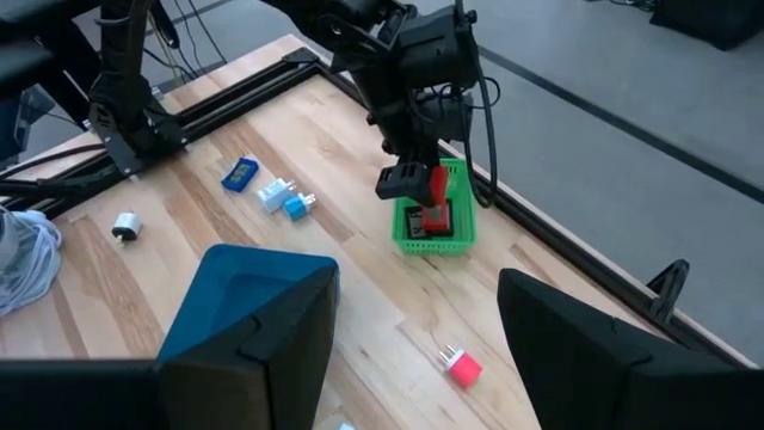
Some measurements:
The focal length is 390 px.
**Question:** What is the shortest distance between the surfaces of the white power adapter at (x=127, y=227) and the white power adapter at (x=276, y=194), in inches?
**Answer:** 8

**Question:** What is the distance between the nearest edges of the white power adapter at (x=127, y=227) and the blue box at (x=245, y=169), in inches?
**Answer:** 5

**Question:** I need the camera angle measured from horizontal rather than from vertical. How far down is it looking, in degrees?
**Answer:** 56

